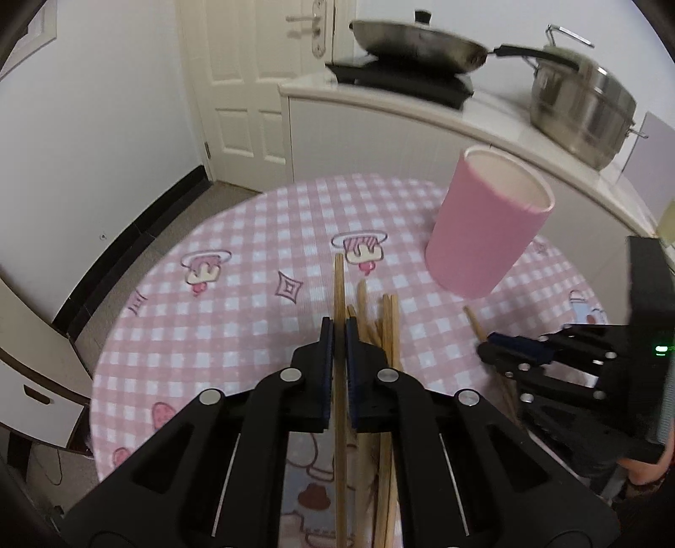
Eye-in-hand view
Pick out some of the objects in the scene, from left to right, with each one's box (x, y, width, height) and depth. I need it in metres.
1. black stove: [326, 56, 147, 53]; 0.359 m
2. pink cup: [425, 145, 130, 154]; 0.143 m

